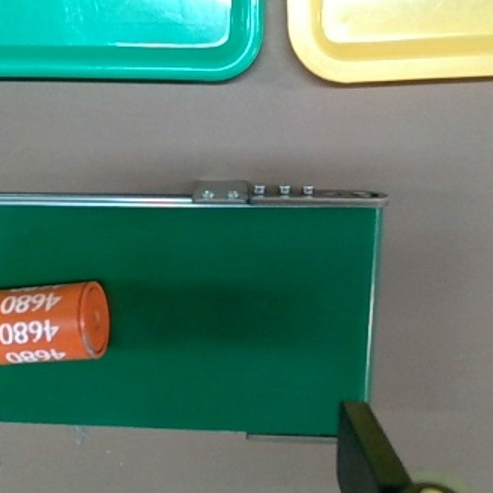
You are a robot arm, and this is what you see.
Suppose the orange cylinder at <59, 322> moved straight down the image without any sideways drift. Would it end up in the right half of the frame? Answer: no
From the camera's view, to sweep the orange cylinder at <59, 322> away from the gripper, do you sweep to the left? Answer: yes
